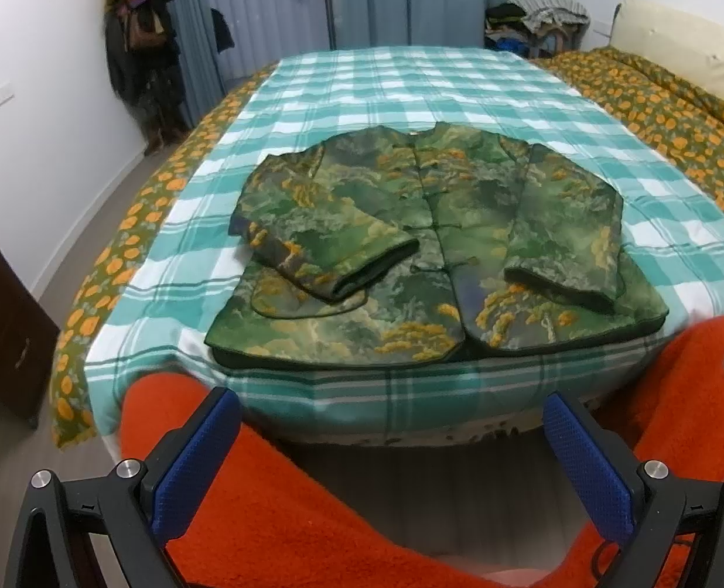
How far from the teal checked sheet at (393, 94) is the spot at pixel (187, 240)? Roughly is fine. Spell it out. seventy-nine centimetres
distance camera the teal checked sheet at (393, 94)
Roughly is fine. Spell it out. one hundred one centimetres
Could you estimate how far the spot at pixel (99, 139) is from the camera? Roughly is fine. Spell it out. one hundred seventy-six centimetres
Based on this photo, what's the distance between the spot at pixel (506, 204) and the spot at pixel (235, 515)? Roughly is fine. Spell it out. fifty-three centimetres
